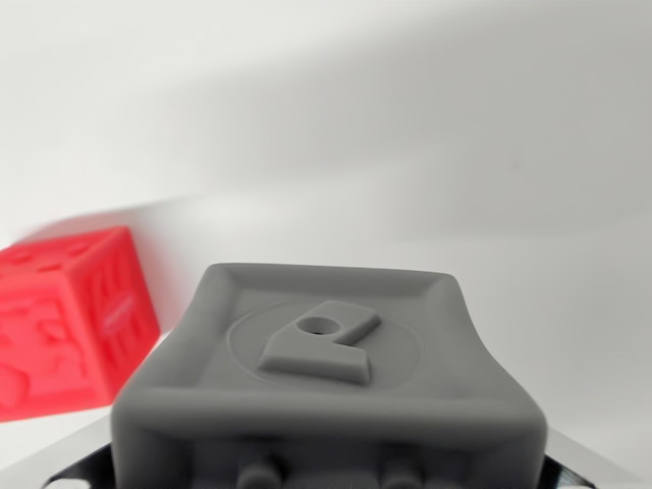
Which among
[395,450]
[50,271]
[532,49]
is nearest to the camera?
[395,450]

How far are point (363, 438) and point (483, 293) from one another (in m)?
0.175

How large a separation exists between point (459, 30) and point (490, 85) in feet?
0.080

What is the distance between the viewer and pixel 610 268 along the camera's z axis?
228 millimetres

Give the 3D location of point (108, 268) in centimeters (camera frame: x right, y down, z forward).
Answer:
(-8.8, 0.9, 20.2)

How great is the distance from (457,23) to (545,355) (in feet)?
0.495

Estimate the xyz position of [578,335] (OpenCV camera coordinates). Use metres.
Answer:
(0.112, 0.041, 0.238)

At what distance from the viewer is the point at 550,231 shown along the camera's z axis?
223mm

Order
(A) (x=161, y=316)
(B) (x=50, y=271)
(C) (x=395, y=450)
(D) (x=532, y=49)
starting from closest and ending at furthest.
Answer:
(C) (x=395, y=450)
(B) (x=50, y=271)
(D) (x=532, y=49)
(A) (x=161, y=316)

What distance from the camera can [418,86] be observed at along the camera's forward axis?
0.676 ft

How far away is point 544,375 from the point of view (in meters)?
0.244

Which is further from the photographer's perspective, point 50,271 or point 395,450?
point 50,271

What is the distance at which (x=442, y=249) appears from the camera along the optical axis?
0.741ft

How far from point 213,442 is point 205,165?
163 mm

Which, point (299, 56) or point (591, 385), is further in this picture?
point (591, 385)

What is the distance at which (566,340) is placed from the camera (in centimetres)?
23.8

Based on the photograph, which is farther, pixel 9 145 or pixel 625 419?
pixel 625 419

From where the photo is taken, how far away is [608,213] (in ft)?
0.724

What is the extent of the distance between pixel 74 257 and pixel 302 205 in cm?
9.1

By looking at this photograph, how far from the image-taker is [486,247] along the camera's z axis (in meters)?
0.225

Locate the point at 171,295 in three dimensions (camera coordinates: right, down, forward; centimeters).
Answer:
(-7.3, 2.2, 23.2)

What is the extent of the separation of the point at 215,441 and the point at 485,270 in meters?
0.181

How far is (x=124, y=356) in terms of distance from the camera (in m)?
0.203
